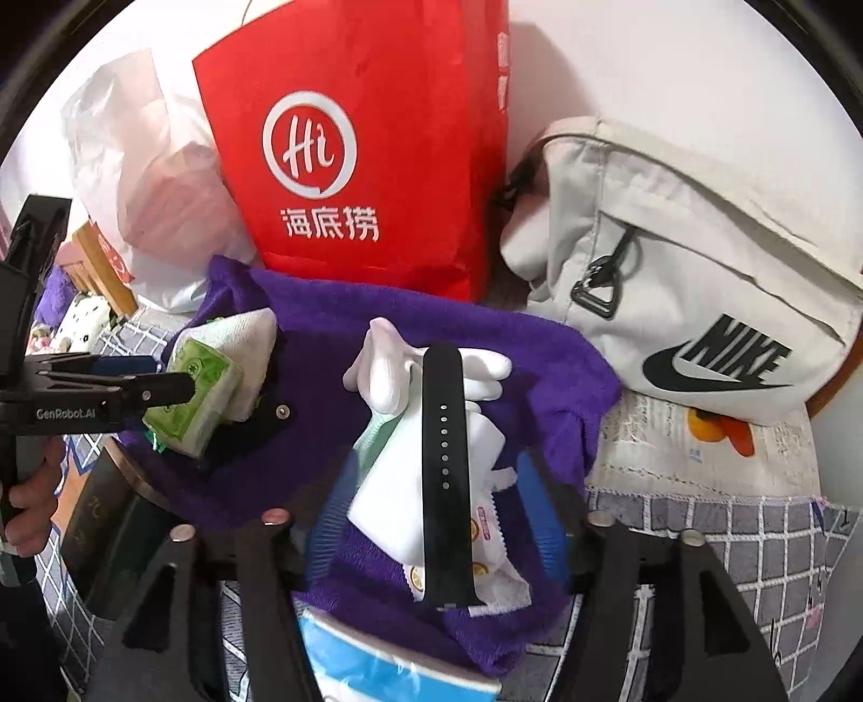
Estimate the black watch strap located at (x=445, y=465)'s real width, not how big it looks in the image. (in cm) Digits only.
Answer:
2.1
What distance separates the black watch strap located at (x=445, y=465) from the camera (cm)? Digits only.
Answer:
14.3
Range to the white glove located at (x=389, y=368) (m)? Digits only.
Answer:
0.179
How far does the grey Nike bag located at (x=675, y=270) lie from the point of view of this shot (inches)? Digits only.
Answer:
6.1
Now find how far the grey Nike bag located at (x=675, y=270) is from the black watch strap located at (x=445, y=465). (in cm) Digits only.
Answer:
17.1
